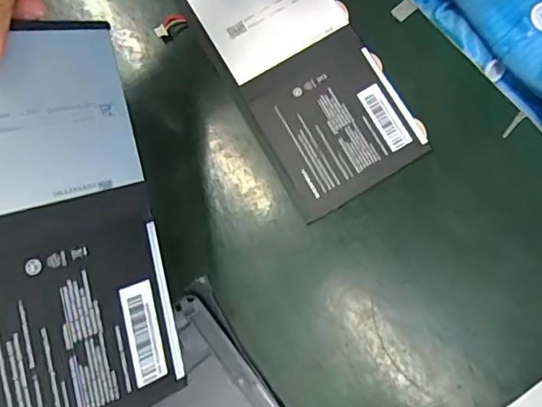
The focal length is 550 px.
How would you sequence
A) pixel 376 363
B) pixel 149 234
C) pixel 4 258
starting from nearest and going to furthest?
pixel 4 258 → pixel 149 234 → pixel 376 363

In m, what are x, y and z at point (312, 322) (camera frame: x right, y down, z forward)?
(0.025, 0.067, 0.330)

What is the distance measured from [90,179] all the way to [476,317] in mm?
226

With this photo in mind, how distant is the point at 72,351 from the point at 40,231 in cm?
5.0

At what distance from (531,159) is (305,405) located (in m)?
0.19

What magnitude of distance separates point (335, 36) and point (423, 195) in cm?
11.5

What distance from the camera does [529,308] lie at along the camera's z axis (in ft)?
1.05

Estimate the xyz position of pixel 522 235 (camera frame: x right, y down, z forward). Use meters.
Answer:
(0.149, 0.018, 0.320)

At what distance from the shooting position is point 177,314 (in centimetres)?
33.5

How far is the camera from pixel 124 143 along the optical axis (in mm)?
256

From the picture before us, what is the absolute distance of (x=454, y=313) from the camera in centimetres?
32.5

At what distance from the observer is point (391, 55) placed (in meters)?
0.34

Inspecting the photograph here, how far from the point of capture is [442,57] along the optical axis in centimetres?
34.0

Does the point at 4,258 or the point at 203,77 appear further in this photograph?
the point at 203,77

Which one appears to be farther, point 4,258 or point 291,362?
point 291,362

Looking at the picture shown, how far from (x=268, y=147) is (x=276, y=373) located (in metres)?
0.13

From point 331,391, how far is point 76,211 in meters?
0.18

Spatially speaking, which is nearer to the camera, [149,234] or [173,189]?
[149,234]

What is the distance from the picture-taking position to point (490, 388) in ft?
1.04

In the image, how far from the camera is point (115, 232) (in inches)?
9.88

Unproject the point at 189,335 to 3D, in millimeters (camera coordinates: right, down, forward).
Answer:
(-46, 74, 336)

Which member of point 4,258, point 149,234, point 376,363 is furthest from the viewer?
point 376,363

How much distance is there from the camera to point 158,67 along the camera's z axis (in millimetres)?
353
